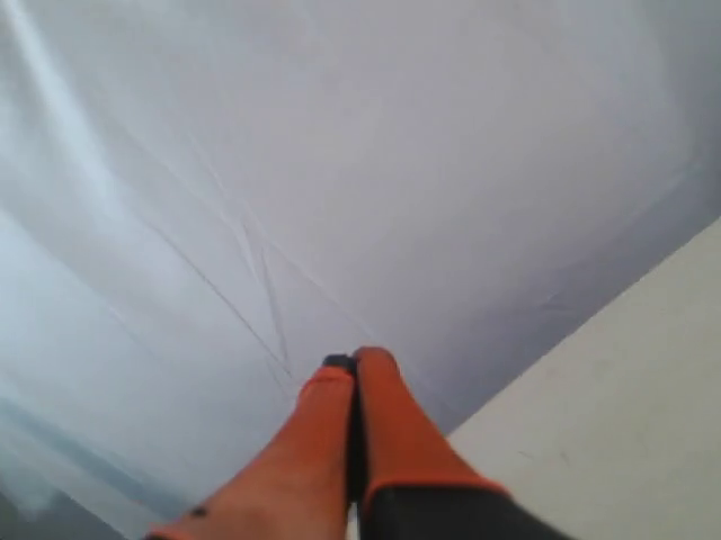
(1) what is distance of point (713, 81) to the camera
I need it in m. A rough figure will do. Use a full sentence.
Solution: Point (713, 81) lies at roughly 0.67 meters from the camera.
(2) Work out how far point (192, 307) is from the camera's viewpoint. I need it in m. A rough figure will do. Use a full sentence.
Solution: The range from the camera to point (192, 307) is 0.89 meters.
(3) How much more distant from the viewpoint is point (466, 81) than point (380, 461) in m? A rough figure will do. Use a full sentence.
Solution: Measured from the camera, point (466, 81) sits behind point (380, 461) by 0.65 meters.
(4) Distance from camera to point (533, 448): does it exceed 1 meter?
Solution: nope
(5) Tell me if point (43, 34) is beyond 1 meter from the camera.
Solution: nope
